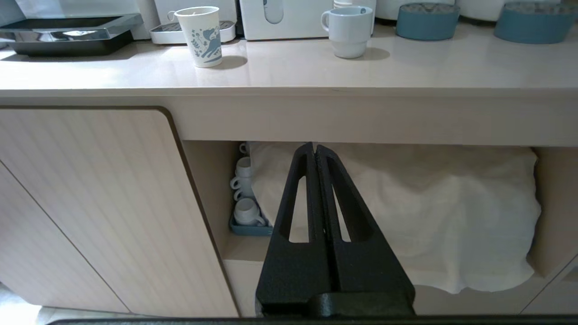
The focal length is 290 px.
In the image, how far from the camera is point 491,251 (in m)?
0.717

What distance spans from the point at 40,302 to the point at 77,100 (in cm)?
104.8

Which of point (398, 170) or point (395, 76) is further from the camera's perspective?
point (398, 170)

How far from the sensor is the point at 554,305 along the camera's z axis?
2.518ft

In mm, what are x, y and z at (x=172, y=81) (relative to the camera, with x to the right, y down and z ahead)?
(-198, -140, 499)

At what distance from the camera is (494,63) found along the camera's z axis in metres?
0.489

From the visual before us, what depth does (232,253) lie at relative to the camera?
31.85 inches

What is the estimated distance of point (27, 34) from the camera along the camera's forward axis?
1.986ft

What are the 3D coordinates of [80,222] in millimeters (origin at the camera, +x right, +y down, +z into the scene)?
(-525, 146, 735)

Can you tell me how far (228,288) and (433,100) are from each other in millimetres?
739

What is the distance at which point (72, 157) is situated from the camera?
0.592 meters

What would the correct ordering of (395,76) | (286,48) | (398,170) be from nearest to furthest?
(395,76), (286,48), (398,170)

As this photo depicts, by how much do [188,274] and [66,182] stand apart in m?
0.390

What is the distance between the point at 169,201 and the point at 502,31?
2.529 ft

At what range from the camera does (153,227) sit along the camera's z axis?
71.0 centimetres

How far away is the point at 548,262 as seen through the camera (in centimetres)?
69.6

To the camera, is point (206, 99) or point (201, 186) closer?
point (206, 99)

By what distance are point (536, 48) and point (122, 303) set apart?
52.59 inches

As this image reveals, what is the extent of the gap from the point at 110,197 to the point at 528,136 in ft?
2.679

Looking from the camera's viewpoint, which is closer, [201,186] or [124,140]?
[124,140]

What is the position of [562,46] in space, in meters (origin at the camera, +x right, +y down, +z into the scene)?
(0.502, -0.217, 0.539)

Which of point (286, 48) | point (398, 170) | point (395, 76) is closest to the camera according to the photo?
point (395, 76)

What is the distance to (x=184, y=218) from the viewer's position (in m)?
0.672
